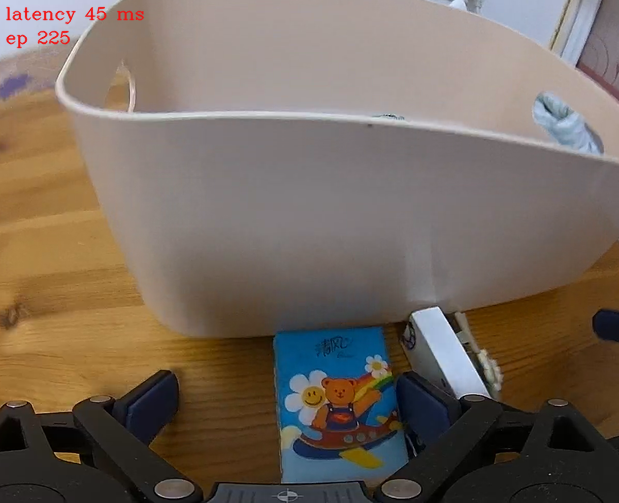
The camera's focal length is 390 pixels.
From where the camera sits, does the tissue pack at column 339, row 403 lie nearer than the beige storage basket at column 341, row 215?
No

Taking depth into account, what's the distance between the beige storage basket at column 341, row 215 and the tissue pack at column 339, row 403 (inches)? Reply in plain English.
Straight-line distance, the beige storage basket at column 341, row 215 to the tissue pack at column 339, row 403: 3.0 inches.

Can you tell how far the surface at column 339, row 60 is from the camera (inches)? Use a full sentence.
Seen from the camera, the surface at column 339, row 60 lies at a depth of 10.4 inches.

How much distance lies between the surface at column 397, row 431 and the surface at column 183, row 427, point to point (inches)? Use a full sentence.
The distance from the surface at column 397, row 431 to the surface at column 183, row 427 is 3.4 inches.

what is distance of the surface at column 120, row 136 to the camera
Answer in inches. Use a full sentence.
The surface at column 120, row 136 lies at roughly 2.9 inches from the camera.

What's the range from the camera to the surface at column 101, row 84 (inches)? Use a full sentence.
In camera coordinates, the surface at column 101, row 84 has a depth of 5.0 inches.

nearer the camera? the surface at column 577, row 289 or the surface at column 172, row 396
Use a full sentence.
The nearer to the camera, of the surface at column 577, row 289 and the surface at column 172, row 396, is the surface at column 172, row 396.

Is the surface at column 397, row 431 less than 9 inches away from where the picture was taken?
Yes

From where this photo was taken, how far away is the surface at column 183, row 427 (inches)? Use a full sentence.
The surface at column 183, row 427 lies at roughly 5.5 inches from the camera.

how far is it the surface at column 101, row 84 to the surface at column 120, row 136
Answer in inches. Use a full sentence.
Measured point to point, the surface at column 101, row 84 and the surface at column 120, row 136 are 3.2 inches apart.

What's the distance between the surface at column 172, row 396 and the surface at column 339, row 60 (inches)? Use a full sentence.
From the surface at column 172, row 396 to the surface at column 339, row 60 it is 9.8 inches.

